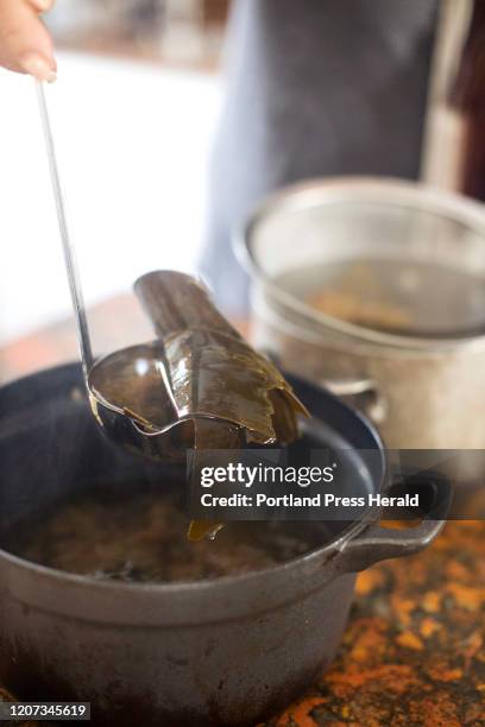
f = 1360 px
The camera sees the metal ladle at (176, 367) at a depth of eighty-two centimetres.
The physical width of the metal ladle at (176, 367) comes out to ten centimetres.
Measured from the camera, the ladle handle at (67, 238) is eighty centimetres away.
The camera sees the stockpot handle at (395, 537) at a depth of eighty centimetres.
